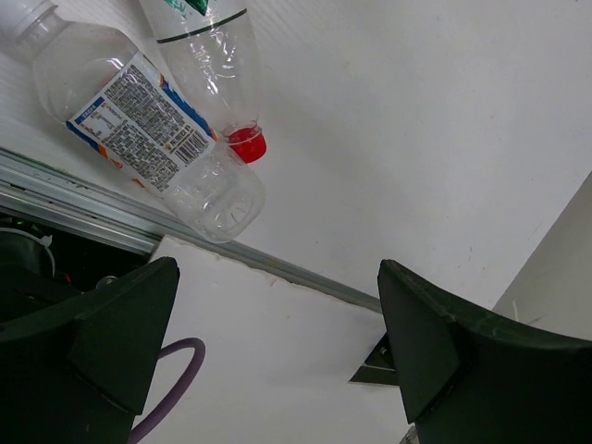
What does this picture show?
Two clear plastic bottles lie on a white surface beside a metal strip, with dark gripper fingers at the bottom and a purple cable at the lower left.
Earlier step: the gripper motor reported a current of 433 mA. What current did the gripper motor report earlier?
The gripper motor reported 433 mA.
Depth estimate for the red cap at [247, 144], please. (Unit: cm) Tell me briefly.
28.6 cm or so.
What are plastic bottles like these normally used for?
Holding drinks.
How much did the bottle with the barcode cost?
Can't tell from the photo.
